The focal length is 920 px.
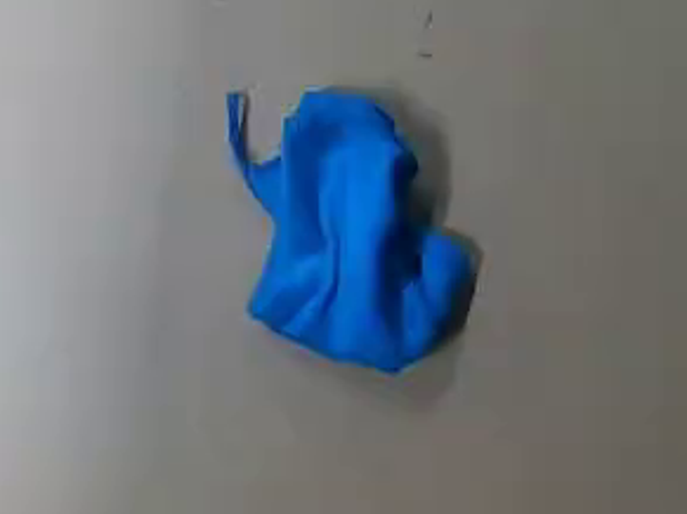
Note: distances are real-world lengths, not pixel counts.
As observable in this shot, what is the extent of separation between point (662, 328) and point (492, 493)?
0.14 m

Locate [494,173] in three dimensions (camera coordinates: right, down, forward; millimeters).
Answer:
(88, -48, 548)

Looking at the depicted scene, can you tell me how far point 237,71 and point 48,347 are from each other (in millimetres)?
202

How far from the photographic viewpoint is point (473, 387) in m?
0.56

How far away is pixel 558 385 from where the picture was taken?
56.2cm

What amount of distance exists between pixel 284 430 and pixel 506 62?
0.25 m

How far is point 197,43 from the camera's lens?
1.753ft

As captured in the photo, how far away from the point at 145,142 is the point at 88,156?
0.114 ft

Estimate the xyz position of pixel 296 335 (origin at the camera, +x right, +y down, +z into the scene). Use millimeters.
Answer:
(-28, 46, 529)

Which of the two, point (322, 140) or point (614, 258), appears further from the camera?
point (614, 258)

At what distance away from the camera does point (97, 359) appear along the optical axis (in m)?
0.55

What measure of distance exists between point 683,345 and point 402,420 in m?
0.17

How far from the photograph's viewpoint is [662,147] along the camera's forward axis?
21.64 inches

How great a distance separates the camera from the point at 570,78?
54.4 cm

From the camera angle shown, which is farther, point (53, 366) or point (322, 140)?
point (53, 366)

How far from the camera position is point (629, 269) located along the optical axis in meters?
0.56

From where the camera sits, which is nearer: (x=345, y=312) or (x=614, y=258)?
(x=345, y=312)

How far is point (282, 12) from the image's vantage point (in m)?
0.53

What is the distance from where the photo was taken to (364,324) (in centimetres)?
51.5

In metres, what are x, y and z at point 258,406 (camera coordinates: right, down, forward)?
(-0.053, 0.093, 0.557)

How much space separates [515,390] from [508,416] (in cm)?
1.7
